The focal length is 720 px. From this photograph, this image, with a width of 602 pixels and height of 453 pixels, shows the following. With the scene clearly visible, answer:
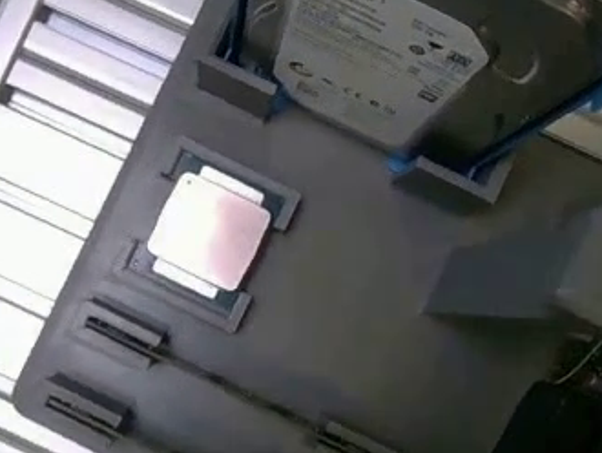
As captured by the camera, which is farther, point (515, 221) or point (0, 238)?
point (515, 221)

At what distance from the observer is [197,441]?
300 millimetres

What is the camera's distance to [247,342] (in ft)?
1.008

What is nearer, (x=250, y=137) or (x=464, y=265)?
(x=464, y=265)

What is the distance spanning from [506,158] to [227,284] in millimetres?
118

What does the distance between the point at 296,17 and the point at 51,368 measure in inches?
6.88

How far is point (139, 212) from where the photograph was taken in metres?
0.308

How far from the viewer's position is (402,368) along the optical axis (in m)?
0.314

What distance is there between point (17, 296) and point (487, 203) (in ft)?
0.662

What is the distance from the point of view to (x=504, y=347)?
31.9cm

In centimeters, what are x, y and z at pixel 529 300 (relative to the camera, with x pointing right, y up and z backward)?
(6.3, -2.1, -21.0)

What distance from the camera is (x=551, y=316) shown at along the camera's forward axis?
0.659 feet

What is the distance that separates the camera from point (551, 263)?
0.660 ft

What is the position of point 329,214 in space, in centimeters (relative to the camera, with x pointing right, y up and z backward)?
(1.2, 0.5, -31.8)

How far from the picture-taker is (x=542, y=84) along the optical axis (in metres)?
0.218

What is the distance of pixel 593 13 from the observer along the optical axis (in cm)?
18.4

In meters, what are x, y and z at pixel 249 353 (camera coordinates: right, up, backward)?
(-0.022, -0.055, -0.307)

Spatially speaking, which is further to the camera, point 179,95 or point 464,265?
point 179,95

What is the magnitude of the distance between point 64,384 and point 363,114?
16.1 cm

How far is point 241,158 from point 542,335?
0.149 metres

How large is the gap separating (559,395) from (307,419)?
3.89 inches
